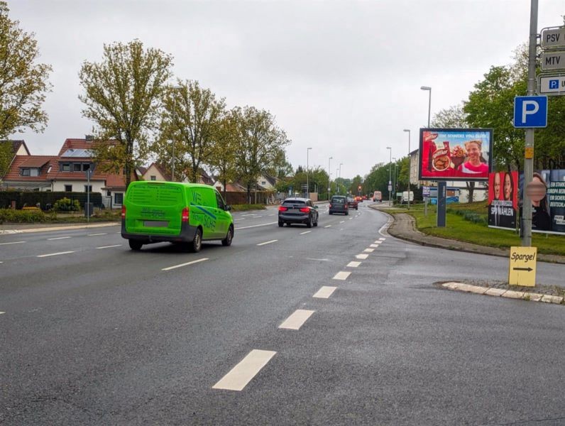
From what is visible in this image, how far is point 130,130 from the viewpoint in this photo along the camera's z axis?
39.1 metres

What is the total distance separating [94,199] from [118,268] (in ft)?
147

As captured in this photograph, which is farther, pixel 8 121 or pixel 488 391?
pixel 8 121

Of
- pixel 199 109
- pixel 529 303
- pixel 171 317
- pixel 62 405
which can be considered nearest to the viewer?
pixel 62 405

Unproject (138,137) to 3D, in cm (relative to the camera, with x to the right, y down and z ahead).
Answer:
(-975, -510, 3922)

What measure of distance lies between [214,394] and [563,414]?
233 cm

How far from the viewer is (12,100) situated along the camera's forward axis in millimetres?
31859

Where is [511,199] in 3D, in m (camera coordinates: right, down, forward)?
(9.38, -0.57, 23.81)

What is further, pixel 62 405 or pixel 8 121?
pixel 8 121

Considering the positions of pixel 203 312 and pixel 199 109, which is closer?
pixel 203 312

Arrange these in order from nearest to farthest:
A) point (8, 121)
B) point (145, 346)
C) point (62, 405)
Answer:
1. point (62, 405)
2. point (145, 346)
3. point (8, 121)

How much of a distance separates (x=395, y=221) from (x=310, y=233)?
57.6 feet

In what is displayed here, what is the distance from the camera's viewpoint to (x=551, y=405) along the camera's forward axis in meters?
3.98

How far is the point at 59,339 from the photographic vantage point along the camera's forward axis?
548 centimetres

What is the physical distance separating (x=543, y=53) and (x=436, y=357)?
7.20 m

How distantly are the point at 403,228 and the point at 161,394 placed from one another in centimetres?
2735

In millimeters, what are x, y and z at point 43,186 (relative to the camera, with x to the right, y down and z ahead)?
(-30533, -3403, 74250)

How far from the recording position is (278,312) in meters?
7.07

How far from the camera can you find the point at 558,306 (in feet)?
26.7

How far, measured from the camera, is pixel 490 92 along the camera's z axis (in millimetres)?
56875

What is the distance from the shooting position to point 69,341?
5.38 metres

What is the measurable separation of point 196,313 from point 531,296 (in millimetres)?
5157

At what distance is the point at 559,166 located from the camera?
50.3 metres
